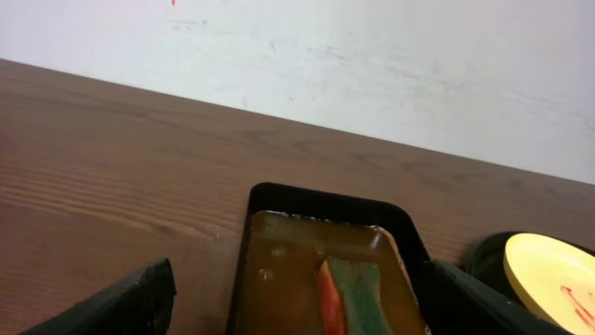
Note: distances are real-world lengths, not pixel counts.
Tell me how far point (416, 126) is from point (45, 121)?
0.620 meters

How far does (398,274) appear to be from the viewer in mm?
317

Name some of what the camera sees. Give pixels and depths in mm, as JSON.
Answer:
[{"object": "sponge", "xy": [358, 298], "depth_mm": 248}]

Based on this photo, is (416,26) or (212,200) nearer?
(212,200)

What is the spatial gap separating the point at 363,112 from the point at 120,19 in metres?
0.456

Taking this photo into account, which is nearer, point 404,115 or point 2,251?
point 2,251

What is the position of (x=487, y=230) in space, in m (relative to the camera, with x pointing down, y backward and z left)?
(0.090, -0.439, -0.275)

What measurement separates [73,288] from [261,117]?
0.404m

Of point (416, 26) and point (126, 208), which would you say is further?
point (416, 26)

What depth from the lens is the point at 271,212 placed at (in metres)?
0.351

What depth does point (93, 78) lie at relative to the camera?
1.790ft

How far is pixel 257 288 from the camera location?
0.871ft

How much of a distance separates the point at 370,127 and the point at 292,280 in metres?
0.407

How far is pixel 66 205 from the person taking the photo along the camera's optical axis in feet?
0.971

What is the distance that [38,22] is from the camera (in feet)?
1.630

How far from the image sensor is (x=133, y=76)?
0.545 m

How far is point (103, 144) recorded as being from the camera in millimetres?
393

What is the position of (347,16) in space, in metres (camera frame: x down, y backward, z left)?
(-0.254, -0.502, -0.079)
